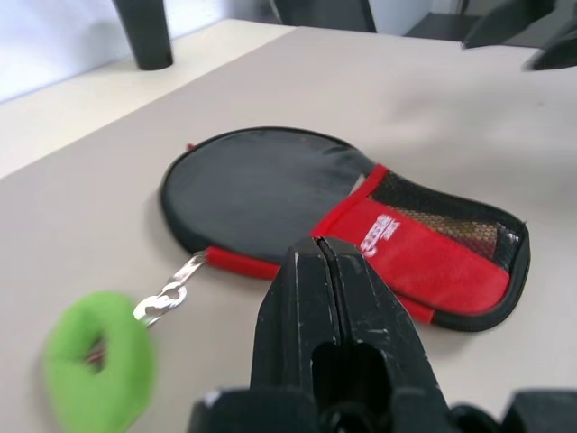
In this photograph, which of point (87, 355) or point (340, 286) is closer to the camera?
point (340, 286)

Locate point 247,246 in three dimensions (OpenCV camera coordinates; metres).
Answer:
(-0.028, 0.019, 0.248)

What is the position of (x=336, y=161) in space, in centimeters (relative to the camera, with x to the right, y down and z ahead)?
(4.5, -5.3, 32.8)

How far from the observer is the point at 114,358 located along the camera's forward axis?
19.2 cm

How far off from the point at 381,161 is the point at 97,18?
54.6cm

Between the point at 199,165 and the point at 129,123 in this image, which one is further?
the point at 129,123

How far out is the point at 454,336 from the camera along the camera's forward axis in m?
0.203

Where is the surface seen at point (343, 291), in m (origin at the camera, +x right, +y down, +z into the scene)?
(0.011, 0.014, 0.069)

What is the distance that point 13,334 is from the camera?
0.219m

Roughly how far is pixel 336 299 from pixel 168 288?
193mm

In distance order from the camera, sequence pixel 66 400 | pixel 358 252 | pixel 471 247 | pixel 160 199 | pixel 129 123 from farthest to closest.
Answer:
1. pixel 129 123
2. pixel 160 199
3. pixel 471 247
4. pixel 66 400
5. pixel 358 252

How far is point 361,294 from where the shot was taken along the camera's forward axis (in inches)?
2.70

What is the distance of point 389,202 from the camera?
26.5 centimetres

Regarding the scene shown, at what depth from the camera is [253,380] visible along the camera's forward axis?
6.1 centimetres

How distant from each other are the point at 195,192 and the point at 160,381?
15.3cm

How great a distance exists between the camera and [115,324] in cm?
20.7

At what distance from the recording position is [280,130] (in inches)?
14.66

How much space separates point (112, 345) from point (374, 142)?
0.295 m

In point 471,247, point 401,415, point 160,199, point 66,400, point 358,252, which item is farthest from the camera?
point 160,199

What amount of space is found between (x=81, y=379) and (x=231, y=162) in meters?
0.207

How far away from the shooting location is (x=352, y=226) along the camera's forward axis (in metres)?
0.242

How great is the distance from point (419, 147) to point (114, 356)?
31.4 centimetres

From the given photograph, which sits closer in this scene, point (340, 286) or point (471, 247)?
point (340, 286)
